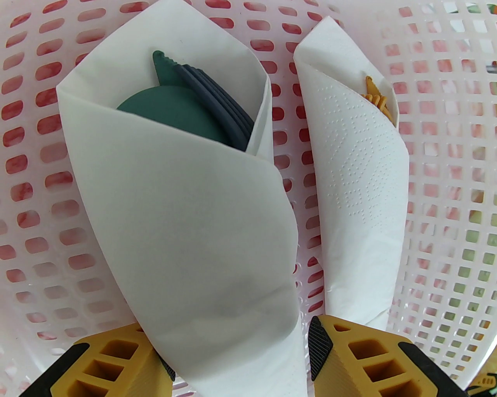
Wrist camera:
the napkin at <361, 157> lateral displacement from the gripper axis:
Right: 50 millimeters.
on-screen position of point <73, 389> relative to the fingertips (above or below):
Below.
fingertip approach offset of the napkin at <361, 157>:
23 millimeters.
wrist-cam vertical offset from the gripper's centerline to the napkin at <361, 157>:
Up: 56 millimeters.
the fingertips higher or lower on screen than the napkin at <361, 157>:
Lower.
